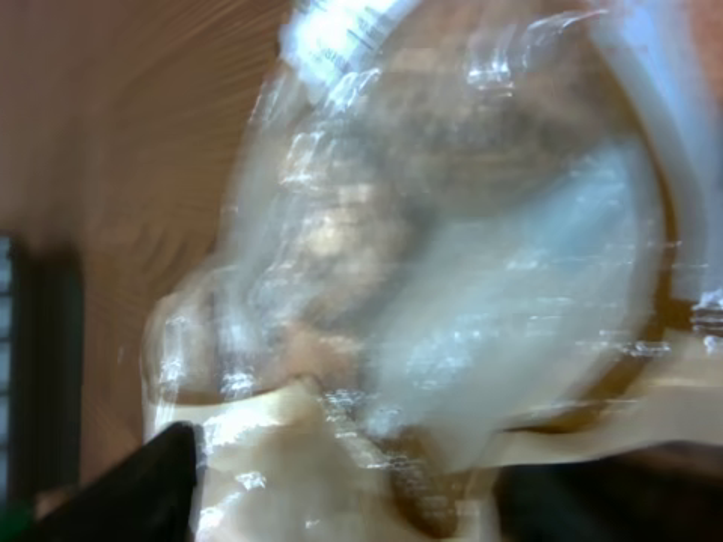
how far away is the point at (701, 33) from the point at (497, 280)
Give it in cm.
5.3cm
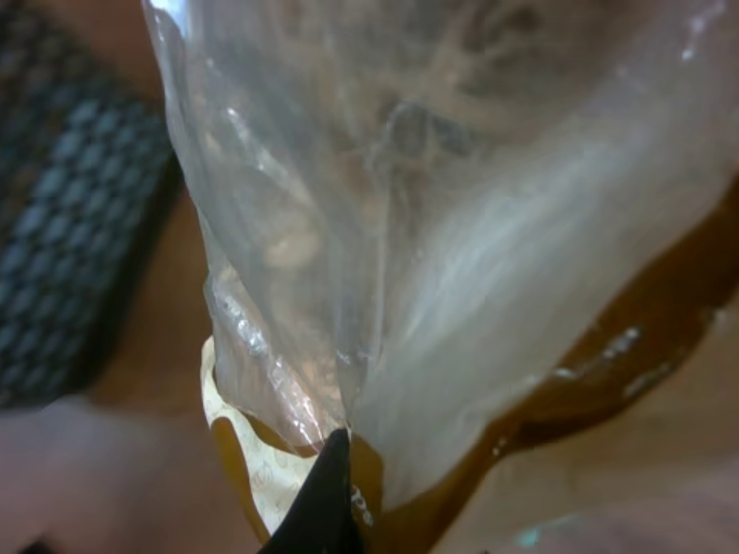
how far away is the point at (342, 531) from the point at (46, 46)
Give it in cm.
48.6cm
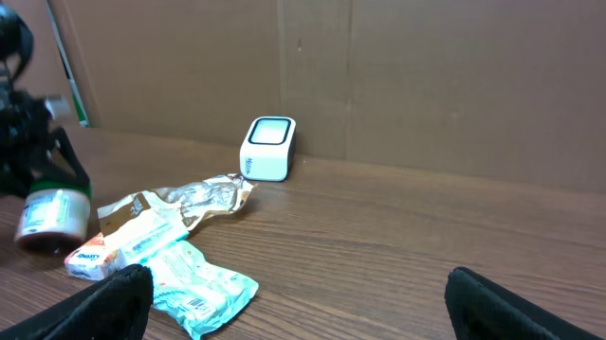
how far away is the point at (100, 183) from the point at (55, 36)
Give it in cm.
58.7cm
